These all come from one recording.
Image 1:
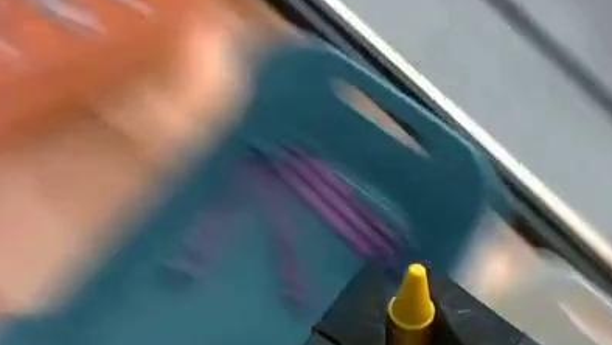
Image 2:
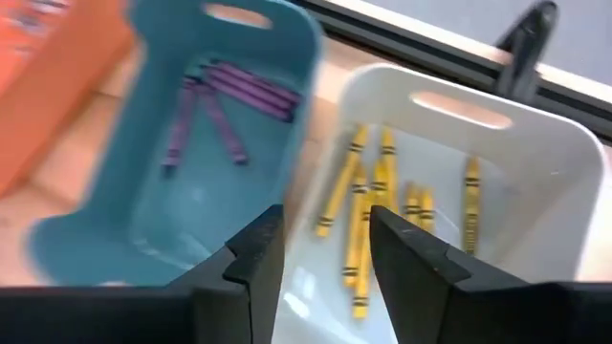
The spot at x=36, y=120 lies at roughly 25.4cm from the camera.
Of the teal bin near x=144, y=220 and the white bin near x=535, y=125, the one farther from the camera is the teal bin.
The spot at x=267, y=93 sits 25.8cm from the camera.
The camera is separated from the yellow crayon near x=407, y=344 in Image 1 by 8.4cm.
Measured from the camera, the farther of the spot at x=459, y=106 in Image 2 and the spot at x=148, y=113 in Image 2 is the spot at x=148, y=113 in Image 2.
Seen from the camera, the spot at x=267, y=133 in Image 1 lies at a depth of 29.7cm.
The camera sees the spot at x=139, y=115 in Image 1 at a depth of 30.6cm.
